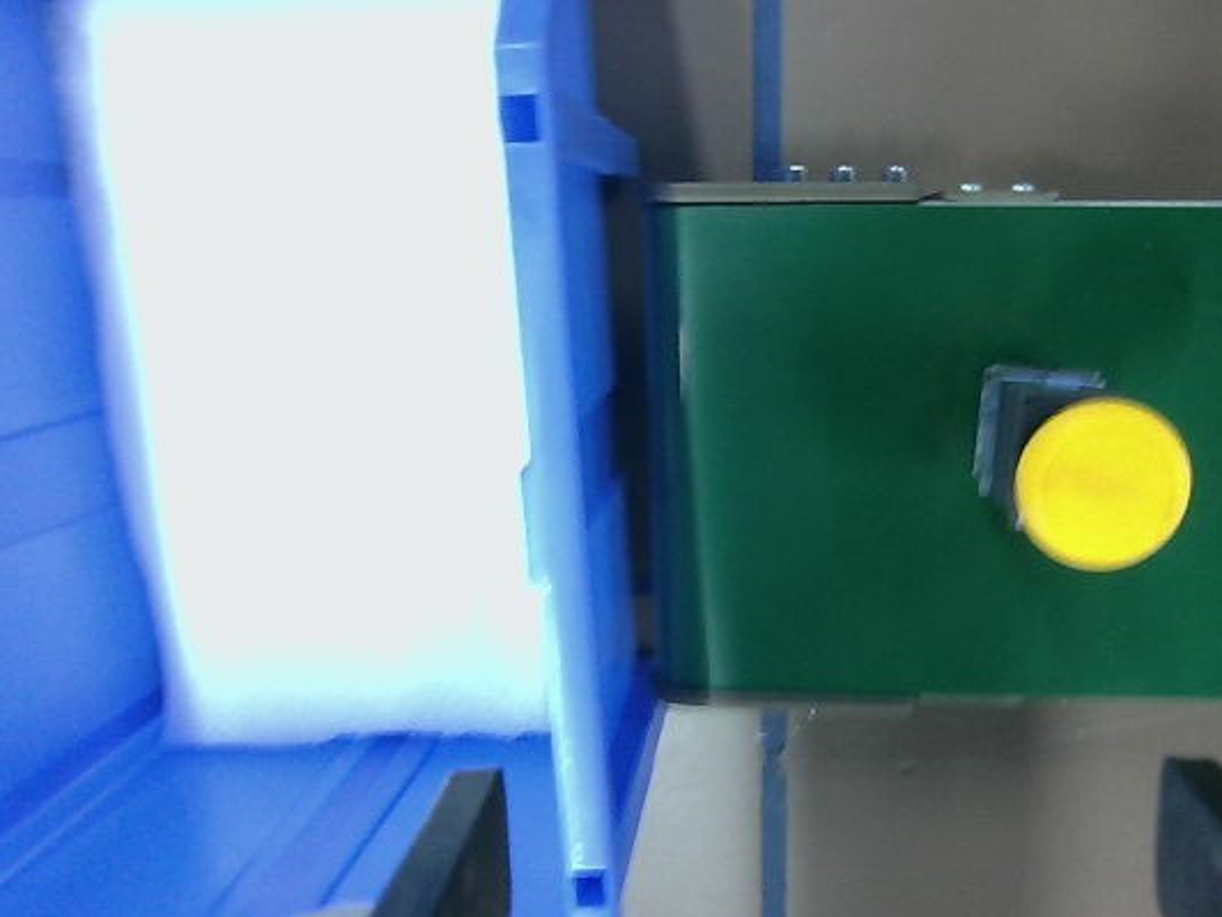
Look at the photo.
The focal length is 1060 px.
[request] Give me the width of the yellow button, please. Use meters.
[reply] roughly 0.039 metres
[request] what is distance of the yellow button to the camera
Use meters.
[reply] roughly 0.248 metres
